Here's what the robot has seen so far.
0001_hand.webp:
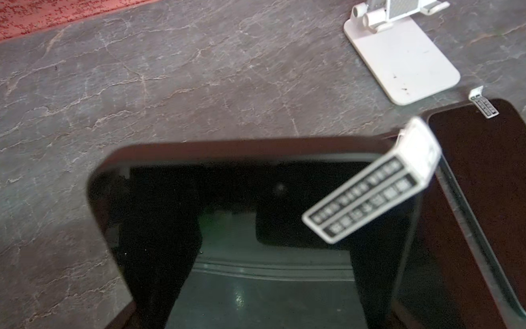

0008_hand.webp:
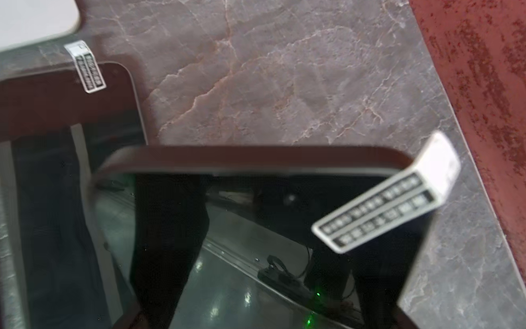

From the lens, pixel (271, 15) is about 0.197 m away.
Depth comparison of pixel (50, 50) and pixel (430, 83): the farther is pixel (430, 83).
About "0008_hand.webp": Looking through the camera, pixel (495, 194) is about 0.283 m away.
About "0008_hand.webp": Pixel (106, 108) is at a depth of 0.148 m.
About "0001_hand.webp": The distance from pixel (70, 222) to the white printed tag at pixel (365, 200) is 0.268 m.
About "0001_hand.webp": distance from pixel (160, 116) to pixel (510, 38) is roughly 0.355 m
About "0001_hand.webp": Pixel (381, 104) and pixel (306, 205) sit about 0.229 m from each other.
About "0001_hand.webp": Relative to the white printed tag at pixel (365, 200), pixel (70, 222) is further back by 0.185 m.
